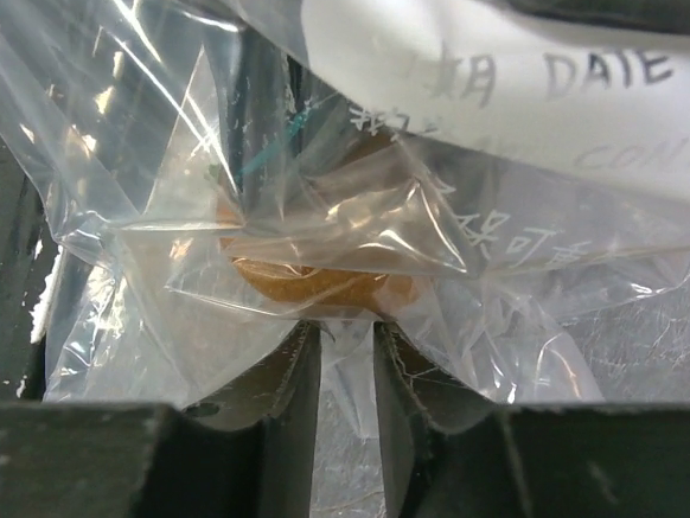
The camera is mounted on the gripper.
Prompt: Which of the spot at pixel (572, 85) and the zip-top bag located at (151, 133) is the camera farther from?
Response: The zip-top bag located at (151, 133), it's more distant.

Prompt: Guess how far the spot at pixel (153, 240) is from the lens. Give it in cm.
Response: I'd estimate 16.5 centimetres.

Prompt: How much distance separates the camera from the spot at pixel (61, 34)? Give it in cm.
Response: About 14.8 centimetres from the camera.

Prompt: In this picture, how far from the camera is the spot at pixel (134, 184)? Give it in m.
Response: That's 0.161 metres.

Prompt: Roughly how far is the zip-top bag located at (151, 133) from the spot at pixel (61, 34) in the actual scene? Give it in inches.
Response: Roughly 1.6 inches.

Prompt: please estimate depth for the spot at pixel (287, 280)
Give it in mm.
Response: Estimated at 124 millimetres.

